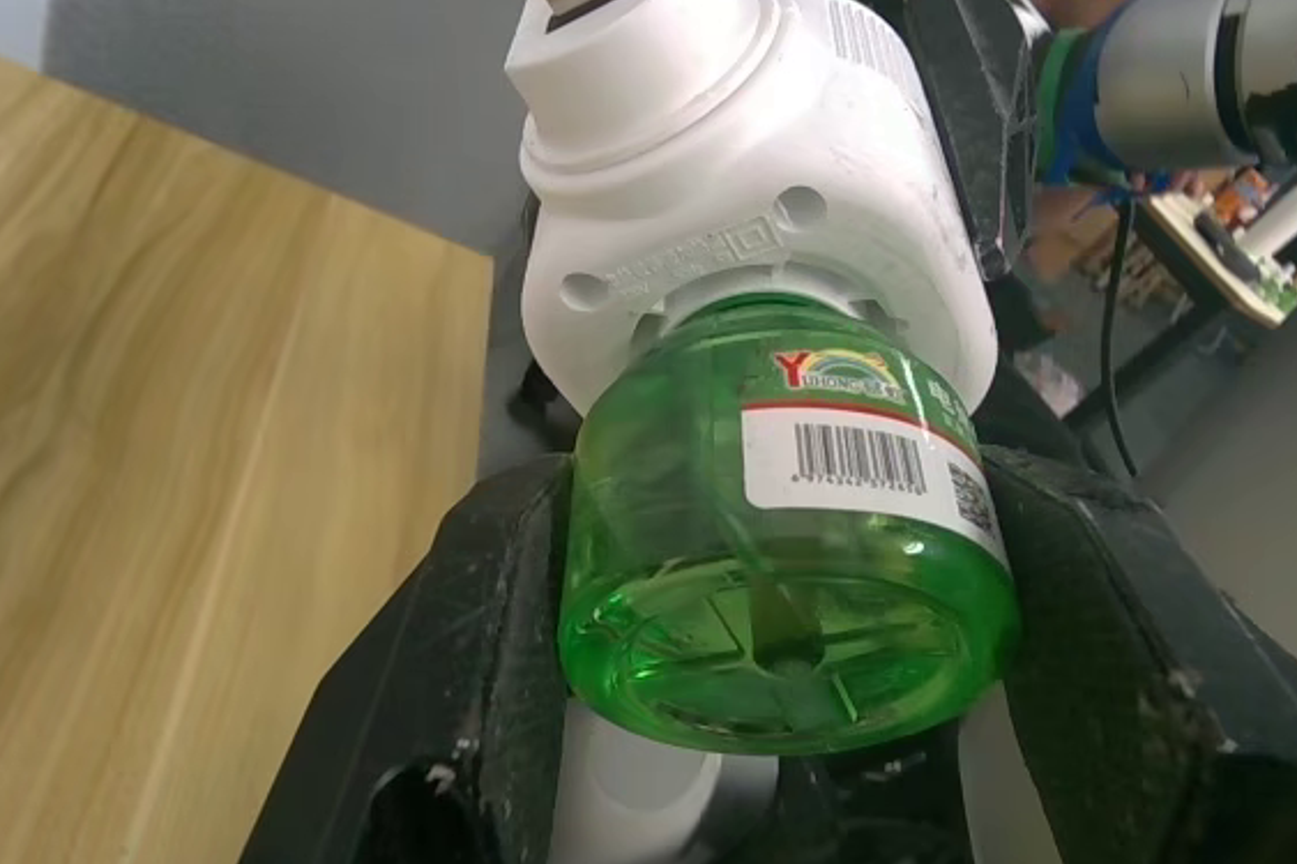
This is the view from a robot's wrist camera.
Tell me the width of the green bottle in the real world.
I'd estimate 38 mm.
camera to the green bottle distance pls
Roughly 71 mm from the viewpoint.
